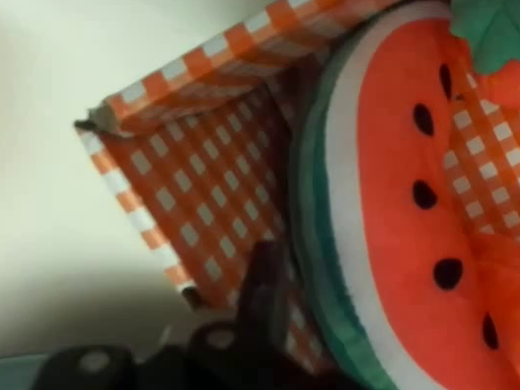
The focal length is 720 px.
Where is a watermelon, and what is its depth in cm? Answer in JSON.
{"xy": [396, 297], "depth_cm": 18.3}
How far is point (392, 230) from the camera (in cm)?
18.6
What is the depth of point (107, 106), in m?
0.16
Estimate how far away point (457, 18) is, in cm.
21.1
